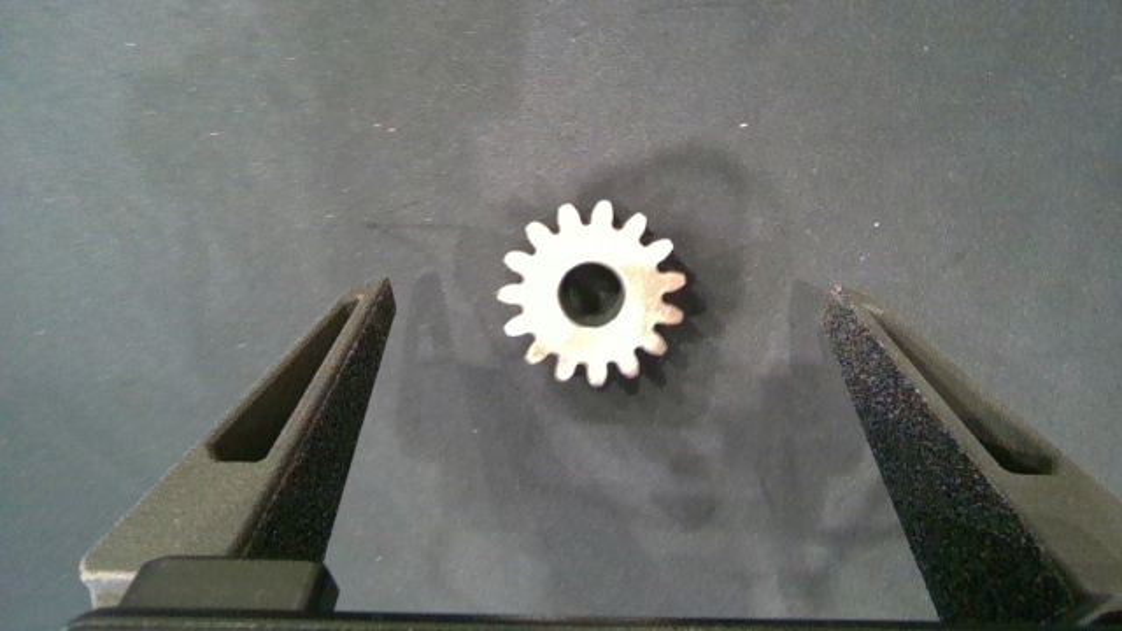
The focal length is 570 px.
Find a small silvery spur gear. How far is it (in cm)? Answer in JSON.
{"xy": [593, 286], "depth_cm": 13.8}
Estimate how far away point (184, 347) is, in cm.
16.1
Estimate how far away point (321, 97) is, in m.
0.146
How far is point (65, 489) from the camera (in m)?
0.171
